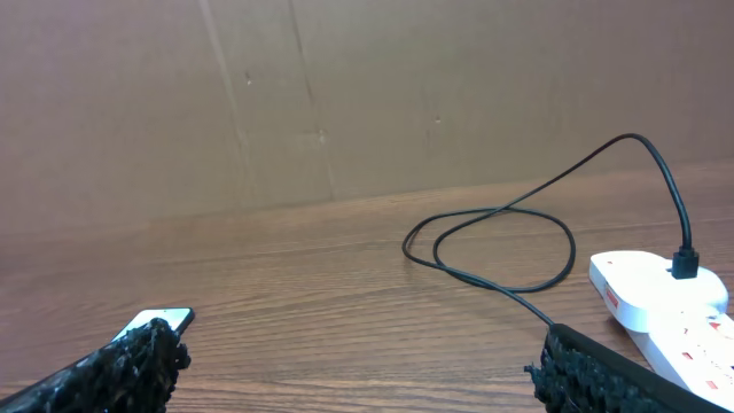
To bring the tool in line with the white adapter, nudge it right.
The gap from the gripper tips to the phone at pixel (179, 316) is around 39.3 cm.
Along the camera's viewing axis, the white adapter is 25.4 cm out.
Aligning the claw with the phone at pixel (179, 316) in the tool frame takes 21.0 cm to the left and 21.5 cm down.
